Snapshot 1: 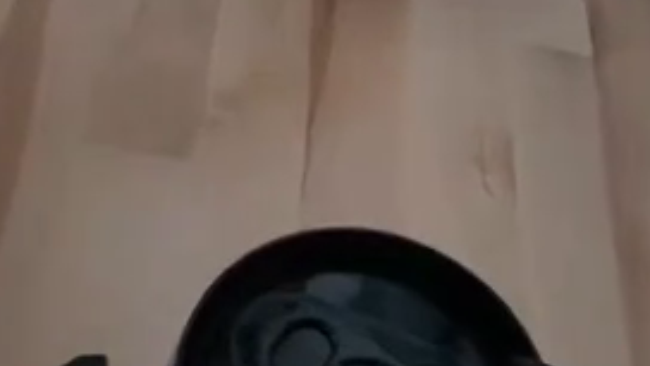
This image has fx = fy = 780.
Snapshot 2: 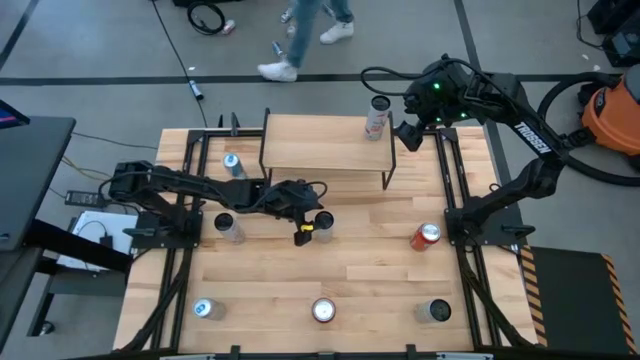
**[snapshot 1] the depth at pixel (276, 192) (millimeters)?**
Approximately 317 millimetres.

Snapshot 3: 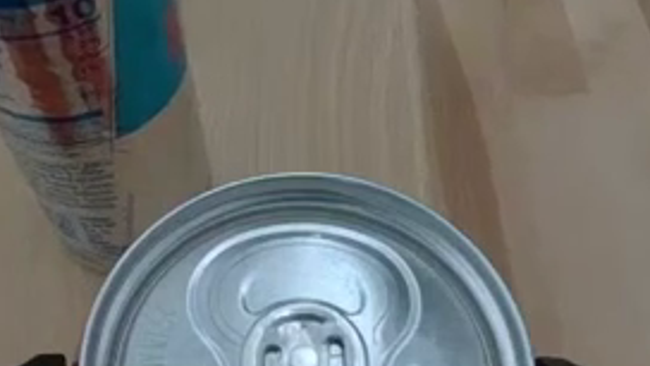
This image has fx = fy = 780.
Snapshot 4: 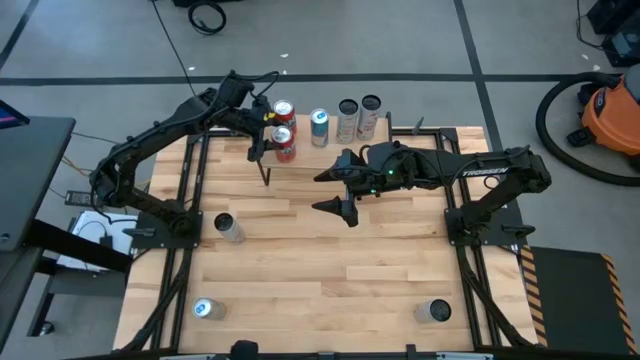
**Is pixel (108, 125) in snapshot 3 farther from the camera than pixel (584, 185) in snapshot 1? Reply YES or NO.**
NO.

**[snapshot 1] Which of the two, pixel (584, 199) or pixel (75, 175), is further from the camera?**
Pixel (584, 199).

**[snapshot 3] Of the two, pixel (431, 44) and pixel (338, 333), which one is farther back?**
Pixel (431, 44).

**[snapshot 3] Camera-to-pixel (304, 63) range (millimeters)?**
Approximately 282 millimetres.

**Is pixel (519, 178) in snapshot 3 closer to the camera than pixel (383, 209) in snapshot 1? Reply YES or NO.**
NO.

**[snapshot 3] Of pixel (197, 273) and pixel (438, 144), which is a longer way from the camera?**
Pixel (438, 144).

